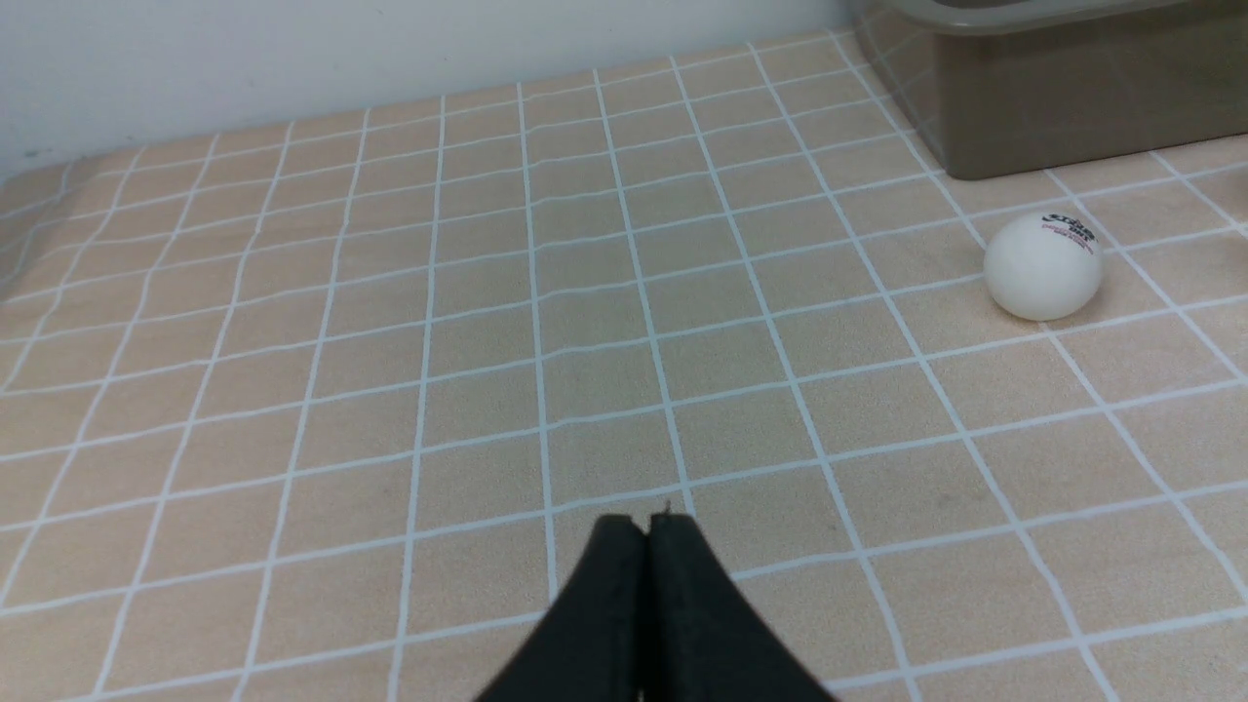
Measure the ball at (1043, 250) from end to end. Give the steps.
True span ≈ 3.8 cm
Endpoints: (1043, 212), (1043, 321)
Apparent span = 321 − 212 = 109 px
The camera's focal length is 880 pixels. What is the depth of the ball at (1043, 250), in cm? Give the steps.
Depth = focal length × true span / apparent span = 880 × 3.8 / 109 = 30.7 cm
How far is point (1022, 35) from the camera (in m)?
0.328
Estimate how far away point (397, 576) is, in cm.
27.8
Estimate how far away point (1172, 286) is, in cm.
32.1
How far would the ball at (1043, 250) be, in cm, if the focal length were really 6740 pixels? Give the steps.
Depth = focal length × true span / apparent span = 6740 × 3.8 / 109 = 235.0 cm
